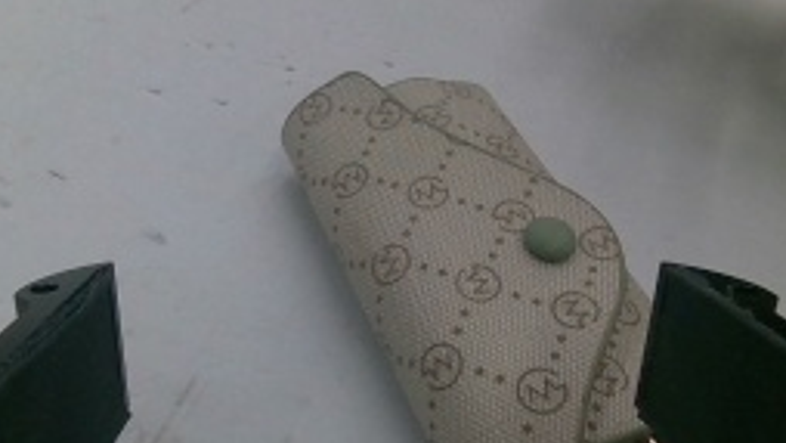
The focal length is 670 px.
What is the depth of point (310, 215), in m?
0.17
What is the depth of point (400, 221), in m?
0.14
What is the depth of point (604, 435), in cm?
11.2
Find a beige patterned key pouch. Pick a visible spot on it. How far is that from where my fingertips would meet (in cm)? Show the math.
Where the fingertips would meet: pixel (379, 339), depth ≈ 11.4 cm
Beige patterned key pouch: pixel (478, 255), depth ≈ 13.1 cm
Forward = object depth − fingertip depth = 13.1 − 11.4 = 1.7 cm
Right of the fingertips ≈ 2.1 cm
Down from the fingertips ≈ -1.5 cm
Straight-line distance = √(forward² + right² + down²) = √(1.7² + 2.1² + (-1.5)²) = 3.1 cm
